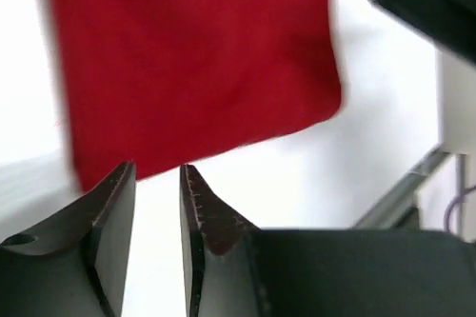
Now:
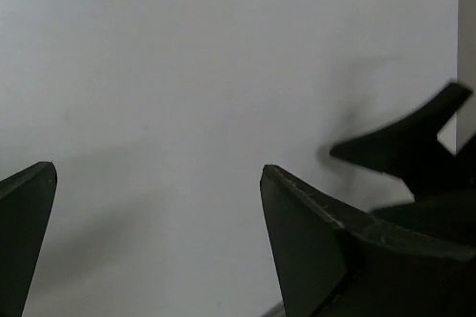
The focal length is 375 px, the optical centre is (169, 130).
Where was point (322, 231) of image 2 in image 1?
on the gripper
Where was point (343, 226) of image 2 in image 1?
on the gripper
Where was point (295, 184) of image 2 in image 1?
on the gripper
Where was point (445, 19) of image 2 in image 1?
out of view
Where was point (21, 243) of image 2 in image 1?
on the gripper
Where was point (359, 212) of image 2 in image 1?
on the gripper
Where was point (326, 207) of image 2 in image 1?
on the gripper
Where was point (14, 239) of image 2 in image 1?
on the gripper
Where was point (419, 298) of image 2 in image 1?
on the gripper
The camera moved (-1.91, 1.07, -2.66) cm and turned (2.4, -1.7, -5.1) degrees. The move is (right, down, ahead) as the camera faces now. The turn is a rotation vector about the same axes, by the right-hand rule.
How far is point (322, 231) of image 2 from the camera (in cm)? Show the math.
Match in image 1: it moves with the camera, so can't triangulate
Depth by eye ≈ 8.9 cm
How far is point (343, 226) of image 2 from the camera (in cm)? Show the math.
Match in image 1: it moves with the camera, so can't triangulate
Depth by eye ≈ 8.3 cm
